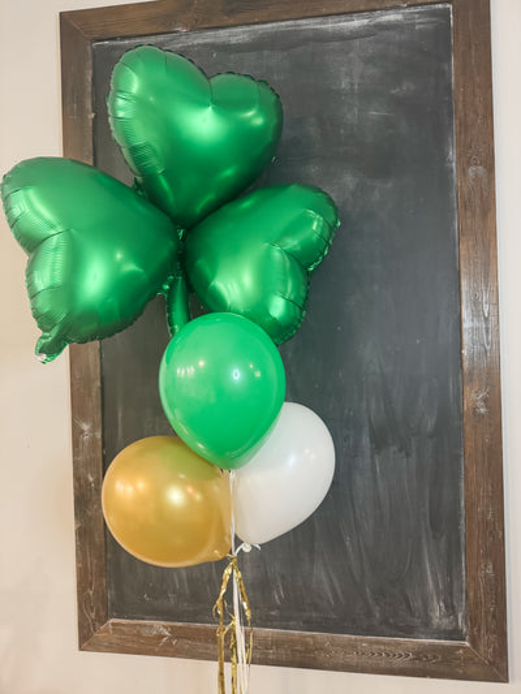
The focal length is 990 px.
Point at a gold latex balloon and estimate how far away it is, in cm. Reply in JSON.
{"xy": [167, 504], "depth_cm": 220.5}
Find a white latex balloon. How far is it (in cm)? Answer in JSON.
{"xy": [284, 477], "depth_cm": 222.5}
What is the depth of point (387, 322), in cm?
256.9
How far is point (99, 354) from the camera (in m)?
2.71
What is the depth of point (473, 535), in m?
2.52
